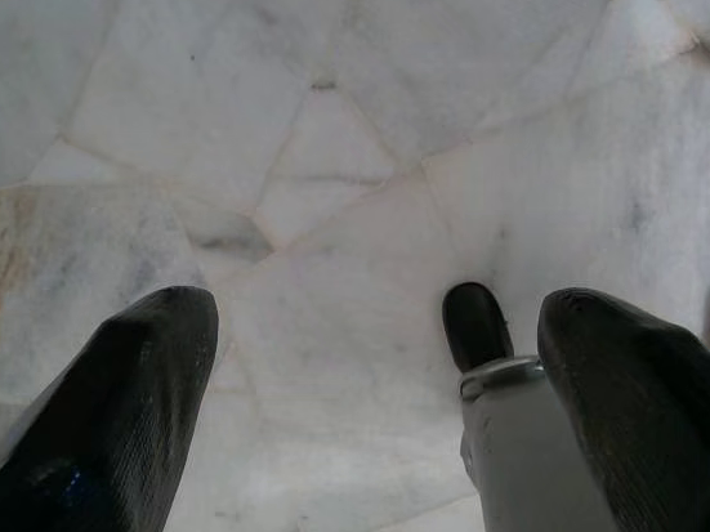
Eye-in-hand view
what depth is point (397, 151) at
~0.692 m
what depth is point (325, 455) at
~0.701 m
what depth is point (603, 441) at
~0.081 m
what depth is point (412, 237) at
~0.687 m
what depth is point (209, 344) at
~0.098 m
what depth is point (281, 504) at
~0.707 m
